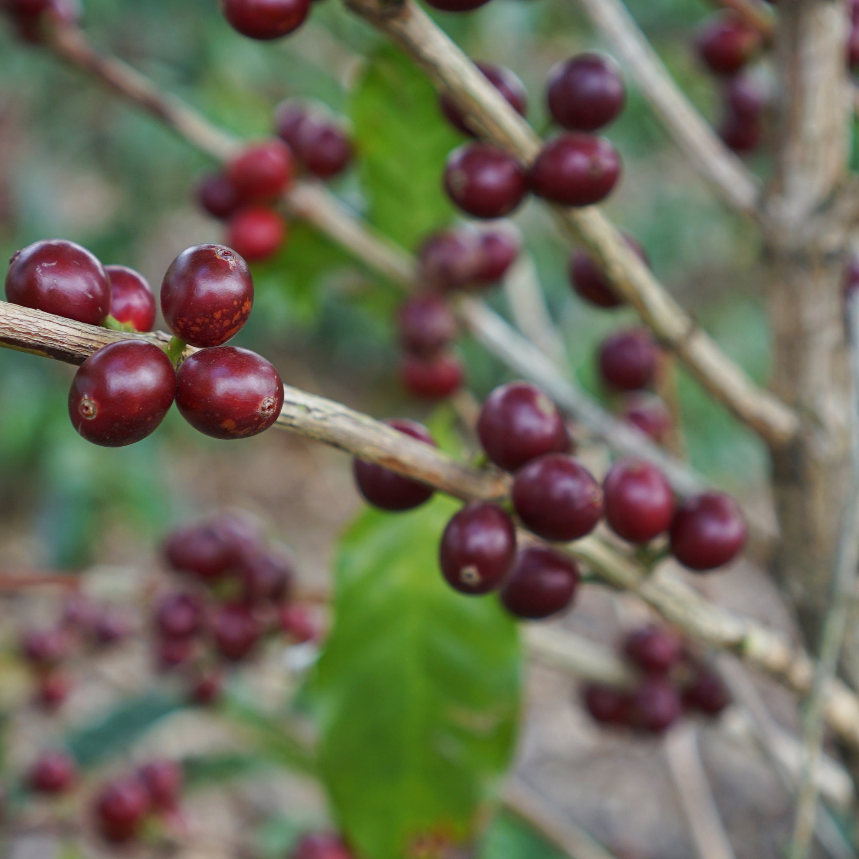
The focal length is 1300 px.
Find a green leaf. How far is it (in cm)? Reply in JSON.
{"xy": [401, 147], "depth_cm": 34.1}
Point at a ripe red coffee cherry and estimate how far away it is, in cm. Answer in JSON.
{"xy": [228, 392], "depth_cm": 16.9}
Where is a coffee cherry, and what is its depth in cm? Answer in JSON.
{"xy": [121, 393], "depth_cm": 16.4}
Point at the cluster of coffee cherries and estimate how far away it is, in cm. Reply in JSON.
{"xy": [558, 158], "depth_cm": 22.4}
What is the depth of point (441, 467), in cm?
20.2
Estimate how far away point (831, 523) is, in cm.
26.7
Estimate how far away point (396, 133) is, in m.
0.34
